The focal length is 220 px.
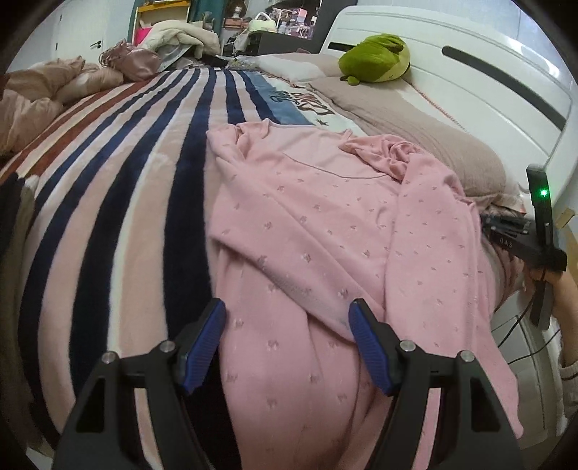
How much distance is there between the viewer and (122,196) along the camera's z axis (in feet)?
0.537

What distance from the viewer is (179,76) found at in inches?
25.71

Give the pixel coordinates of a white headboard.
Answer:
[469, 72]

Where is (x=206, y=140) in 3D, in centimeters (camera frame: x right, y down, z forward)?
(-11.0, -13.9, 26.0)

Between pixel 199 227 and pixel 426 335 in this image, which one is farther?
pixel 199 227

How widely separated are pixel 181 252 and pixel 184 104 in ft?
1.351

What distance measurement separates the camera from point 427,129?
12.21 inches

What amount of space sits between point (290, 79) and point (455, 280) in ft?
2.831

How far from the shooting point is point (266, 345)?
0.341 ft

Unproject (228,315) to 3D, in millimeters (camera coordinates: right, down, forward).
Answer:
(-33, 39, 114)

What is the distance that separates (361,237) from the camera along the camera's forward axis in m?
0.165

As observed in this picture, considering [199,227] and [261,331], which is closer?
[261,331]

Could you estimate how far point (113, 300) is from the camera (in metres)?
0.105

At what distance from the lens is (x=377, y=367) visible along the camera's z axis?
0.072m

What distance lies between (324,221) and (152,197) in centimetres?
15.2

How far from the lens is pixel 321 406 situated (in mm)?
90

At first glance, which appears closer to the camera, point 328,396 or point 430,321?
point 328,396

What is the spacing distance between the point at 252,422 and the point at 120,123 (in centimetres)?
47.3
